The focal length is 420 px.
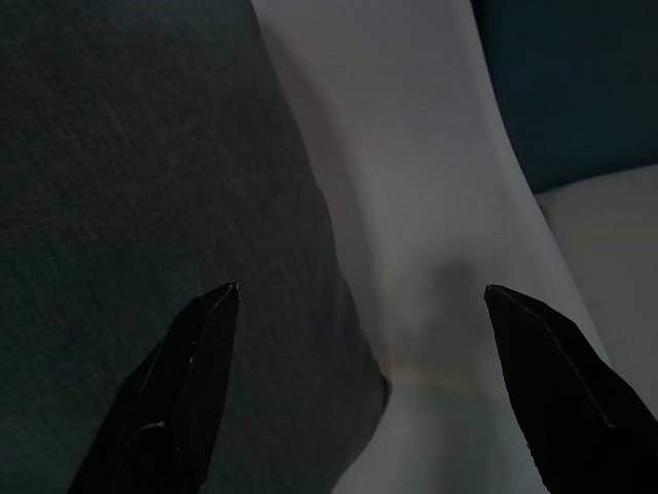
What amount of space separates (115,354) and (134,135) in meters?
0.079

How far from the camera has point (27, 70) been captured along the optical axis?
0.454ft

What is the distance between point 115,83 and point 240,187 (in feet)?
0.203

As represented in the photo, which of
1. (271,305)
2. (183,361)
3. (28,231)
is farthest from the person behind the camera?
(271,305)

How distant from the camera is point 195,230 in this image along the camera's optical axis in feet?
0.565

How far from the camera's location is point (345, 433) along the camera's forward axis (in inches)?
10.75

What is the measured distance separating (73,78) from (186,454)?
0.138 m

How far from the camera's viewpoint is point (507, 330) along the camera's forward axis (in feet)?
0.327

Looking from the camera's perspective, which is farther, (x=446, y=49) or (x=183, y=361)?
(x=446, y=49)

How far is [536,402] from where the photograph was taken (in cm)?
8.6

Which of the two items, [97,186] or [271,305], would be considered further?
[271,305]

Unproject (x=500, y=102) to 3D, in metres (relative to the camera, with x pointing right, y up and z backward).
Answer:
(0.172, 0.141, -0.417)

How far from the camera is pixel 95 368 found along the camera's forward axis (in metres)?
0.143

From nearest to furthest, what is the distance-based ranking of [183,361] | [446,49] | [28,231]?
1. [183,361]
2. [28,231]
3. [446,49]

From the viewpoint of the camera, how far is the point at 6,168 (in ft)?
0.434

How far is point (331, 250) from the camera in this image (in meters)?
0.265

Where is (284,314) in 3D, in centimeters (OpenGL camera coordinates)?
(-2.3, -3.7, -21.1)

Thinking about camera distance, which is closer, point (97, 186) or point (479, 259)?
point (97, 186)

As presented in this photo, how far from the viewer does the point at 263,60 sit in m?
0.221

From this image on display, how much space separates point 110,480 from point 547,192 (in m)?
0.500

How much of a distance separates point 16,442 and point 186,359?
0.356 ft

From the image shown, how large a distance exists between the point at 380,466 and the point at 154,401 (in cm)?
30.5

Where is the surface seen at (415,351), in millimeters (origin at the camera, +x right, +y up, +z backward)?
(77, -98, -372)
